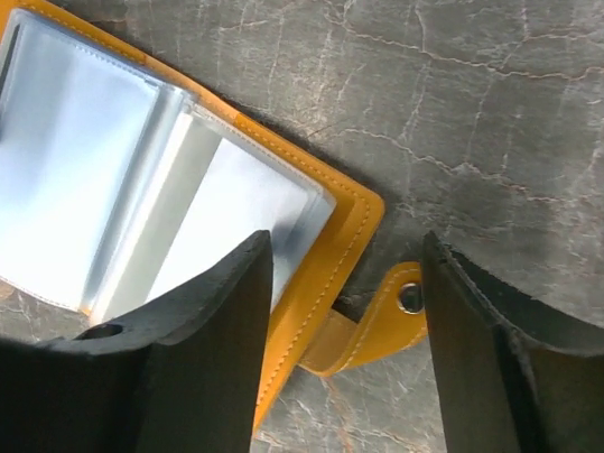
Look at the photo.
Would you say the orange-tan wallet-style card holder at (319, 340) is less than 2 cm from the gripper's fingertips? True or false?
false

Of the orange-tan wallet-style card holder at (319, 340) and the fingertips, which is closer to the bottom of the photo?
the orange-tan wallet-style card holder at (319, 340)

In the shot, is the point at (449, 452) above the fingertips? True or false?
false

